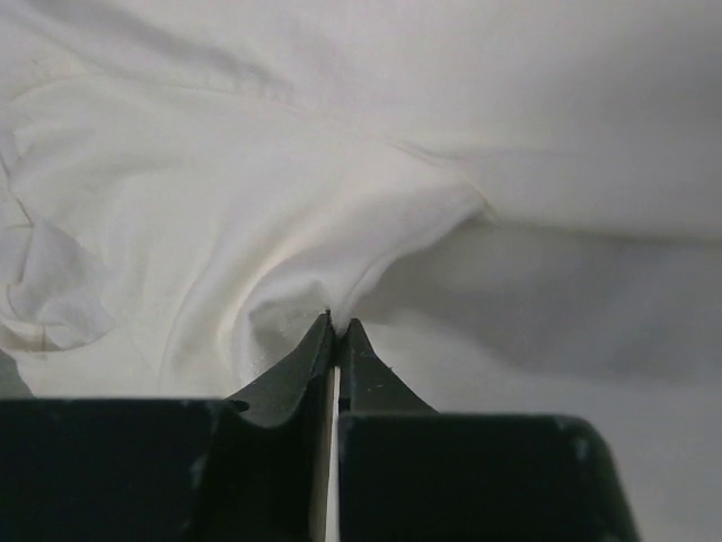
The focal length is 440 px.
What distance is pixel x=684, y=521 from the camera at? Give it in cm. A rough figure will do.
The camera is 16 centimetres from pixel x=684, y=521.
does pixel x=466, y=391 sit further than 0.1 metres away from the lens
Yes
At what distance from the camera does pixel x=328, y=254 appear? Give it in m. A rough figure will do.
Roughly 0.16 metres.
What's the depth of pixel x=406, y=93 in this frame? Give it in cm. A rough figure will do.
That's 14 centimetres.
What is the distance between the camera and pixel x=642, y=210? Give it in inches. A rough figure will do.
5 inches, roughly.
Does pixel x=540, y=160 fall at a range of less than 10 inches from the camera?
Yes
